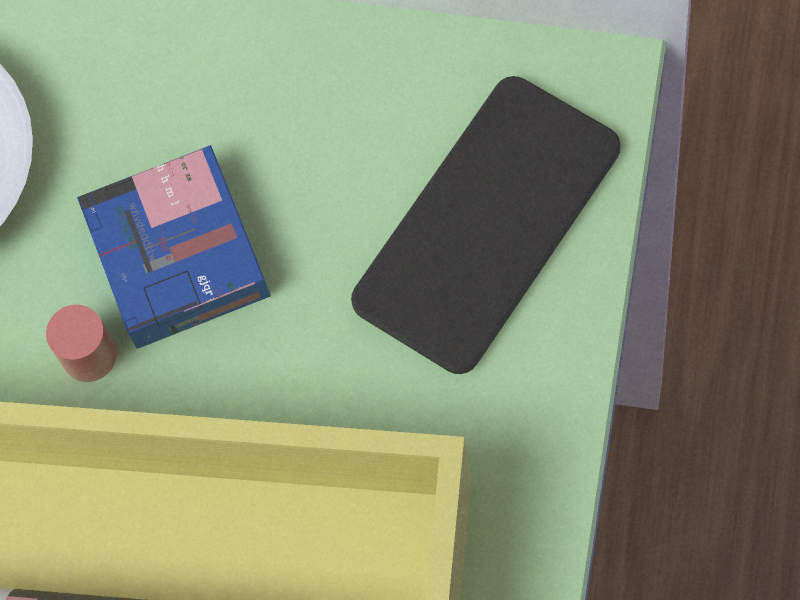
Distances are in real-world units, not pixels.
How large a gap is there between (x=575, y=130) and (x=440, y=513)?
23.6 cm

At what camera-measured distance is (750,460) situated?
194.3 centimetres

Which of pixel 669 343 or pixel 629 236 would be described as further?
pixel 669 343

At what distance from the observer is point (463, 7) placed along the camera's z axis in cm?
132.8

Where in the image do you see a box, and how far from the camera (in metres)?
[173,247], 1.279 metres

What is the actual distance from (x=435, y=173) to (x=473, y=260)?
5.2cm

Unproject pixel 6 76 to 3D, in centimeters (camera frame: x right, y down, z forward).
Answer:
(-20.3, -11.6, 131.7)

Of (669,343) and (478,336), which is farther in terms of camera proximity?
(669,343)

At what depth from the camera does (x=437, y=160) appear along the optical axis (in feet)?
4.307

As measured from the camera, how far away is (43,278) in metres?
1.308

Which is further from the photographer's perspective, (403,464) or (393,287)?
(393,287)

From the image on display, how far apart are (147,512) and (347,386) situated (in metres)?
0.117

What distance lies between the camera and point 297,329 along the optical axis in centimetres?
128.8

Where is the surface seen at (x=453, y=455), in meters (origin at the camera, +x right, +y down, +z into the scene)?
(0.025, 0.072, 1.183)

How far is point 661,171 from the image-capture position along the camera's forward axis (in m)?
1.498

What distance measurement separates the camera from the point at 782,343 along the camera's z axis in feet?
6.466

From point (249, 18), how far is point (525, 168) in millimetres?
172

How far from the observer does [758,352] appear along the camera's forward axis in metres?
1.970
